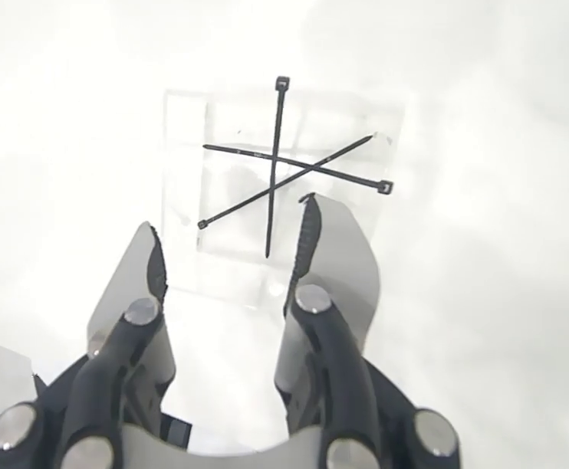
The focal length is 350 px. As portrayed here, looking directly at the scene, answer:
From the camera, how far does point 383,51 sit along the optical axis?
0.500 ft

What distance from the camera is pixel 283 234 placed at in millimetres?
190

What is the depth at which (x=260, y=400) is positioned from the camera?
229 millimetres

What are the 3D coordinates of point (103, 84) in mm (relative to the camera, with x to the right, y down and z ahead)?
(-103, -85, 180)

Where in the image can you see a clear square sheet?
(188, 113)

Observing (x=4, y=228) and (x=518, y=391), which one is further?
(x=4, y=228)

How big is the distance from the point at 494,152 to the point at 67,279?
271 millimetres

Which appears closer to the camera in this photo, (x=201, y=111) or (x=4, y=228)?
(x=201, y=111)

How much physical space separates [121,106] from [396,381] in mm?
225

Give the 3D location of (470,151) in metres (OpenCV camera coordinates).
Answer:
(0.082, -0.038, 0.162)

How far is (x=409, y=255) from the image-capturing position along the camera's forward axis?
18.3cm

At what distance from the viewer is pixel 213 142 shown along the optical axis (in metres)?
0.18

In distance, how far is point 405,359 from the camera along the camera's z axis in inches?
8.02

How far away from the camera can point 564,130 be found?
0.15 m

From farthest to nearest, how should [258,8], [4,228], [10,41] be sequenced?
[4,228] > [10,41] > [258,8]

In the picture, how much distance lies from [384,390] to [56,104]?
22.5cm

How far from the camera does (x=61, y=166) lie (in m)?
0.20

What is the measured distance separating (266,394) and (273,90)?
0.19 m
